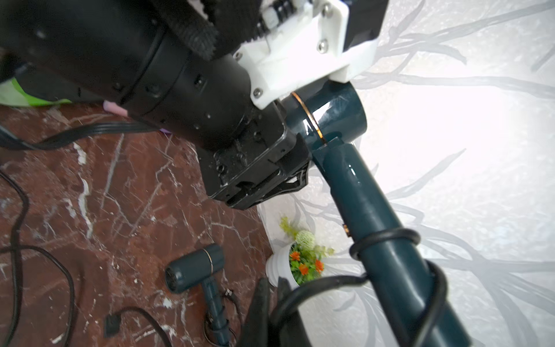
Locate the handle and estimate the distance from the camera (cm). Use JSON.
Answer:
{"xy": [370, 204], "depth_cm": 13.9}

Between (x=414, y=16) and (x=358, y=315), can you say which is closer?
(x=414, y=16)

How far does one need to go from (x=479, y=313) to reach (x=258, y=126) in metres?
0.634

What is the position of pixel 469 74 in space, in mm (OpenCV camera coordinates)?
(434, -204, 425)

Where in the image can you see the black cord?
(386,237)

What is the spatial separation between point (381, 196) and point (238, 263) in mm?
522

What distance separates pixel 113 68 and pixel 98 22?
0.045ft

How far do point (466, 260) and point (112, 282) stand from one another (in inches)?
28.93

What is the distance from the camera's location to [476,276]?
1.393 ft

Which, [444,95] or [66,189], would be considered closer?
[66,189]

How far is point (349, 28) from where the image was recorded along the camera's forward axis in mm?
110

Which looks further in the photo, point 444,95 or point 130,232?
point 444,95

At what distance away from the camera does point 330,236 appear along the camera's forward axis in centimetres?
61.6

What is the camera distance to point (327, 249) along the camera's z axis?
62.0 cm

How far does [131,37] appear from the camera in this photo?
72mm

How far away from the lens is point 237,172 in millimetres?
117

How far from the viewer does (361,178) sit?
14.8 cm

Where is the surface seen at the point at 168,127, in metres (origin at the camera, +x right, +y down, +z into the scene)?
(-0.056, -0.024, 0.106)

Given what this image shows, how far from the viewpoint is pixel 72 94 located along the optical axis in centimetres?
42.1
